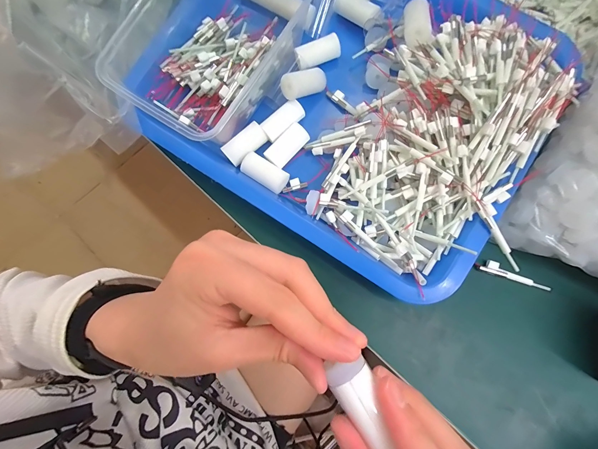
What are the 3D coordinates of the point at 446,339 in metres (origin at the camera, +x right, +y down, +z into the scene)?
(0.121, 0.095, 0.237)

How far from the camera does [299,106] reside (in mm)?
257

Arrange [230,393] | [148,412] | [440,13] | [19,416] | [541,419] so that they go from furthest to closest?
[230,393], [148,412], [440,13], [541,419], [19,416]

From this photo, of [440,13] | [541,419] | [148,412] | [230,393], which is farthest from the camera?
[230,393]

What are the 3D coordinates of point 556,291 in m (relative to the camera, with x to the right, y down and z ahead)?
(0.215, 0.056, 0.240)

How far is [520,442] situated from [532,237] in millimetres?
156

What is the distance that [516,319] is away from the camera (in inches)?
9.47

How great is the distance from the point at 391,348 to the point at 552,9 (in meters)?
0.362

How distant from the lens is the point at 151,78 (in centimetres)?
25.9

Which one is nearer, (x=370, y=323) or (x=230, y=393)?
(x=370, y=323)

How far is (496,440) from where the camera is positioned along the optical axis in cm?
22.0

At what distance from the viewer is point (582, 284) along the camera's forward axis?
0.238 m

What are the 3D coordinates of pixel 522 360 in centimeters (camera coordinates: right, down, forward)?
(18.1, 11.0, 23.3)

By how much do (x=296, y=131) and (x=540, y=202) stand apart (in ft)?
0.654

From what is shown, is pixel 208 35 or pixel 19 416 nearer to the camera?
pixel 19 416

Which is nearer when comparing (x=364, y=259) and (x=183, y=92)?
(x=364, y=259)

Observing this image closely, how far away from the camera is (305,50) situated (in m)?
0.263

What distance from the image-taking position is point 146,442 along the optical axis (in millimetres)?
272

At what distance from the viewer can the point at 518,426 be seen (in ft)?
0.725

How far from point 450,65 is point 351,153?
10.1 cm

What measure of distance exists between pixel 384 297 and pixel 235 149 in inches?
7.38

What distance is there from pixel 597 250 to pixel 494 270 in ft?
0.211

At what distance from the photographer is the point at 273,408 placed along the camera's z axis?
367 millimetres
